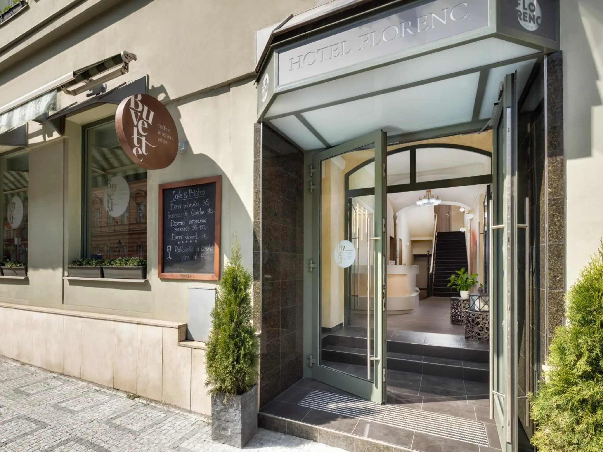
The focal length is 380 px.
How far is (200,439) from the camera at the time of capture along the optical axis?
3429 mm

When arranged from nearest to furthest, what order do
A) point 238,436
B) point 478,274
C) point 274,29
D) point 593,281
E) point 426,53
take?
point 593,281 → point 426,53 → point 238,436 → point 274,29 → point 478,274

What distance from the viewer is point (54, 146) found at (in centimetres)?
589

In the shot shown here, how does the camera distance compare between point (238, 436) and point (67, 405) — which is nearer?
point (238, 436)

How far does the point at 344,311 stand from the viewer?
431 centimetres

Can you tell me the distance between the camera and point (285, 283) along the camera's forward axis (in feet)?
14.0

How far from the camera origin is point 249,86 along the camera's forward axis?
4.11 meters

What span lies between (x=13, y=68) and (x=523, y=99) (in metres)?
8.03

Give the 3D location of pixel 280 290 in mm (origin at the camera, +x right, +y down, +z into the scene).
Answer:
(-230, 721, 4172)

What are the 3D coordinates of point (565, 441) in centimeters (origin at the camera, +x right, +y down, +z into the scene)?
(150, 122, 216)

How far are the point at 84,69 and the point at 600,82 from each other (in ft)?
17.7

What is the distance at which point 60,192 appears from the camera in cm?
575

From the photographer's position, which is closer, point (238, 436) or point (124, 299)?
point (238, 436)

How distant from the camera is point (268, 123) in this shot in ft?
13.1

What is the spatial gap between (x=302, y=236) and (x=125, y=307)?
2515 mm

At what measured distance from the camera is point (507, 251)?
2.65m

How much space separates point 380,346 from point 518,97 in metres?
2.57

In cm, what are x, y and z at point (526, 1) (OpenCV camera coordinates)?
(148, -148, 250)

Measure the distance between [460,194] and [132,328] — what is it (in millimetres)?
10311

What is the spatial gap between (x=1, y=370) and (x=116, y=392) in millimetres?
2326

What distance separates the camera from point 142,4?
4.93 meters

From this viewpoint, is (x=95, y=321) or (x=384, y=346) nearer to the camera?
(x=384, y=346)

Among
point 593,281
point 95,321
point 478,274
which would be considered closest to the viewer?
point 593,281
